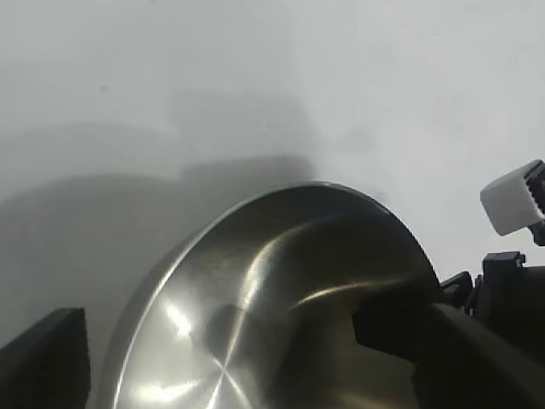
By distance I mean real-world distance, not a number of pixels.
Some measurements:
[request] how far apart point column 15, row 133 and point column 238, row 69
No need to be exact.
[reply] roughly 15 centimetres
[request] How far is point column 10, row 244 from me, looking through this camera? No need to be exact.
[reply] roughly 33 centimetres
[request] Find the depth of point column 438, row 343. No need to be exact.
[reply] roughly 11 centimetres
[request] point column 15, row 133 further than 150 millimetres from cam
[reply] yes
